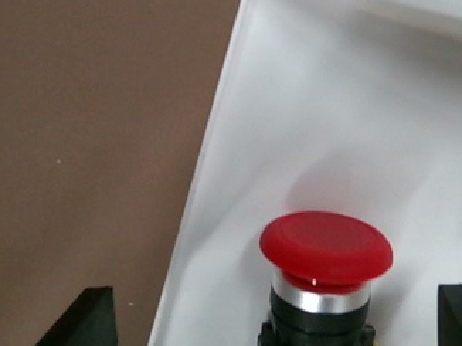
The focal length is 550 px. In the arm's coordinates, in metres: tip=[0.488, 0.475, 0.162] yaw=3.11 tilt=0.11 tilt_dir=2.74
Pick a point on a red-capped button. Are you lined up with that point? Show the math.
Red-capped button: pixel (326, 251)
Spot straight below the gripper: (276, 294)
Offset right in the picture ≈ 0.016 m
Offset up in the picture ≈ 0.013 m
Picture right, in the arm's axes = (cos(yaw), sin(yaw)) = (cos(3.11), sin(3.11)) = (-1.000, 0.032)
Picture up, in the arm's axes = (-sin(yaw), cos(yaw)) = (-0.032, -1.000)
Move = offset right × picture right + offset up × picture up = 0.016 × (-1.000, 0.032) + 0.013 × (-0.032, -1.000) = (-0.016, -0.012) m
Target = tip + move = (0.488, 0.475) + (-0.016, -0.012) = (0.472, 0.463) m
Distance to move = √((-0.016)² + (-0.012)²) = 0.02000 m
Lined up (within 0.02 m)? 0.02000 ≥ 0.02, so no
